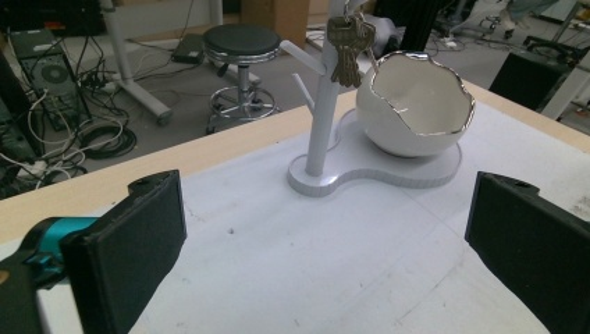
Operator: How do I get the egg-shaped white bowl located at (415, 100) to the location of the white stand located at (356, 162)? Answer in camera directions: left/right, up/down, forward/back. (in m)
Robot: left by 0.087 / down by 0.082 / back by 0.042
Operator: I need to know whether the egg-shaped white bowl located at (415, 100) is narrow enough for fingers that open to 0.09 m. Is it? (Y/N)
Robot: N.
